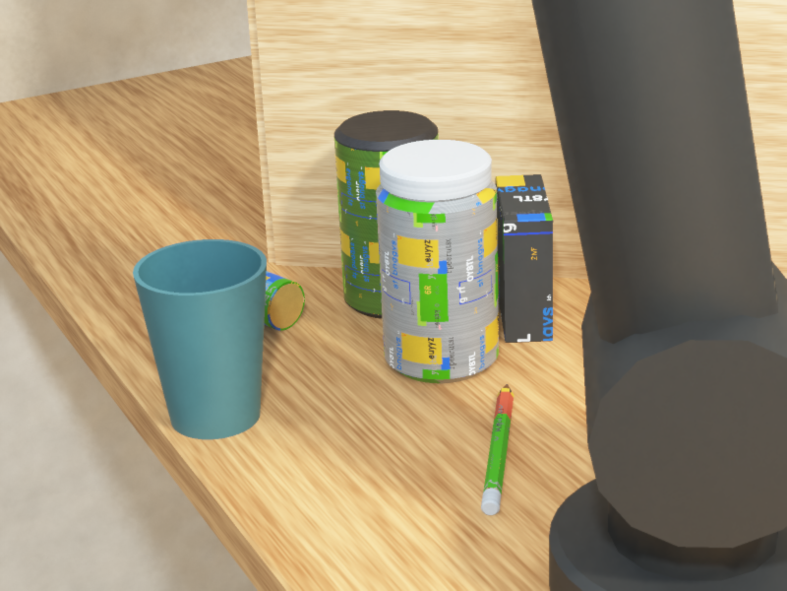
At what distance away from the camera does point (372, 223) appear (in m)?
0.997

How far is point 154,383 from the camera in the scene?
964 mm

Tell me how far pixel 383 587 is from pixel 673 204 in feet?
0.833

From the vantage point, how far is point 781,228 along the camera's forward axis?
102.9cm

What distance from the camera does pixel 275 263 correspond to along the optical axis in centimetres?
111.2

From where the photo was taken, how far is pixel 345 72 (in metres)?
1.040

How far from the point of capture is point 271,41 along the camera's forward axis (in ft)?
3.414

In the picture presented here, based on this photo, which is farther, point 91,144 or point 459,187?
point 91,144

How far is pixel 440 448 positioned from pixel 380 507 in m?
0.066

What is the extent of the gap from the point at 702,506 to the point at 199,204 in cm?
63.7

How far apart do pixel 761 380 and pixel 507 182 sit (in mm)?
392

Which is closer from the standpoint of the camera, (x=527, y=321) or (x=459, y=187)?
(x=459, y=187)

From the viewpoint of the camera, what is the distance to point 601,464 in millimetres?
664

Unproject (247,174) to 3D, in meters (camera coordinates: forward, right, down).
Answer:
(1.271, -0.117, -0.096)

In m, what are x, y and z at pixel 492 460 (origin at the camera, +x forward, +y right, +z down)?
(0.852, 0.053, 0.088)

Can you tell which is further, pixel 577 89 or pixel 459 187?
pixel 459 187

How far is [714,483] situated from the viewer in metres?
0.664
